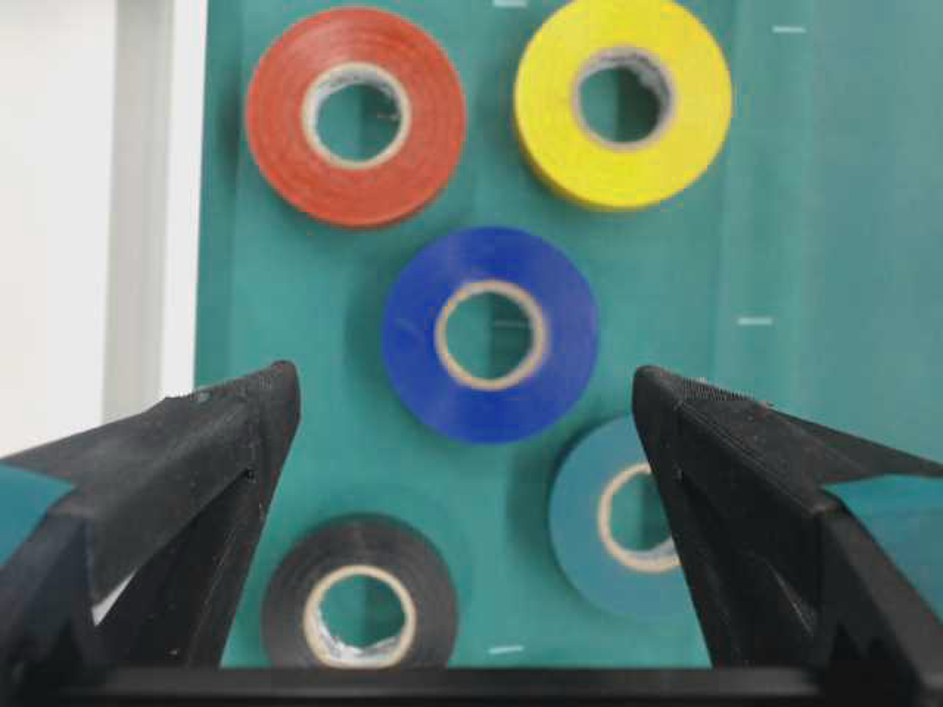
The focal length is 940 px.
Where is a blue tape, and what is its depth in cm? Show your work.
Pixel: (469, 257)
Edges: (383, 335), (597, 335)
Apparent size = 597 - 383 = 214 px
True size ≈ 7.5 cm
Distance from the camera = focal length · true size / apparent size = 940 · 7.5 / 214 = 32.9 cm
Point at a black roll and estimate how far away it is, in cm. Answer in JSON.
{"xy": [380, 544], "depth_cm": 32.5}
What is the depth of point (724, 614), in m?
0.13
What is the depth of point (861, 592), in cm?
9.1
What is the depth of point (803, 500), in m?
0.10
